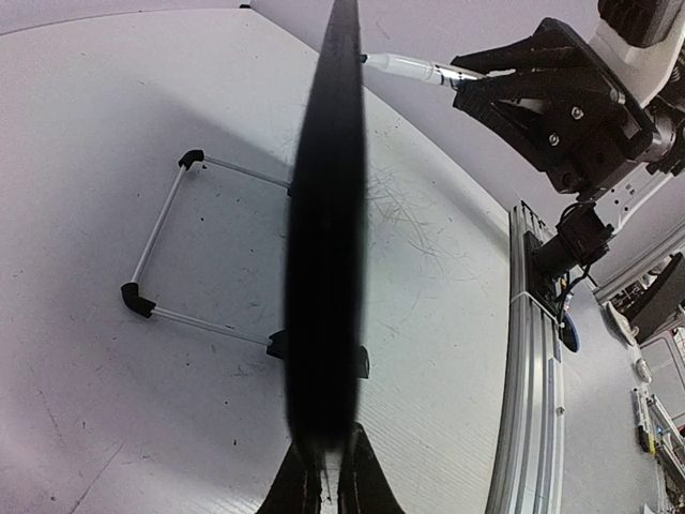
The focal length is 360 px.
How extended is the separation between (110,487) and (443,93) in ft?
2.386

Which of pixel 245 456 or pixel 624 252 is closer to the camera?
pixel 245 456

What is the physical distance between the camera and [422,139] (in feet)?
2.150

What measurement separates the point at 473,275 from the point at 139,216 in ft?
1.278

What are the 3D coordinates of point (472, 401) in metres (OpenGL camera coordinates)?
(0.133, -0.144, -0.312)

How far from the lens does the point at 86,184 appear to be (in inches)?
9.18

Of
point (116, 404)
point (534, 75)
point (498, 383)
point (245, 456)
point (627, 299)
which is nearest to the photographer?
point (534, 75)

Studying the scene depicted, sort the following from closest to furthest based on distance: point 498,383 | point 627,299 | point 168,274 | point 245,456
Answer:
point 245,456
point 168,274
point 498,383
point 627,299

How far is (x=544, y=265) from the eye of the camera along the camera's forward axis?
0.540 m

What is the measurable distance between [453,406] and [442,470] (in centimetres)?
6.3

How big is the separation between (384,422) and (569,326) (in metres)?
0.448

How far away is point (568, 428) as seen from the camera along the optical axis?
0.366 meters

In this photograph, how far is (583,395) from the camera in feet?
1.422

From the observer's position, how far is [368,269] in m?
0.347

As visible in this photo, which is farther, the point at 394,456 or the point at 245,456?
the point at 394,456

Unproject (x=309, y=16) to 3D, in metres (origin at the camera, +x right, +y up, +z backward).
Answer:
(-0.050, 0.492, -0.660)

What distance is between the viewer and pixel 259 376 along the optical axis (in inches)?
8.89

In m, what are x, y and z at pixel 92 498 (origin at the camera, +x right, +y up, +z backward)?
(-0.123, -0.127, -0.128)

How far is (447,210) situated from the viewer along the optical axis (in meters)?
0.522

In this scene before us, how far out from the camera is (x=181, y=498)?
154 mm

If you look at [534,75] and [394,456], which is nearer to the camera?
[534,75]

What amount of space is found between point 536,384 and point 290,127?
0.430m

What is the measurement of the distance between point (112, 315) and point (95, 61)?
1.032 ft
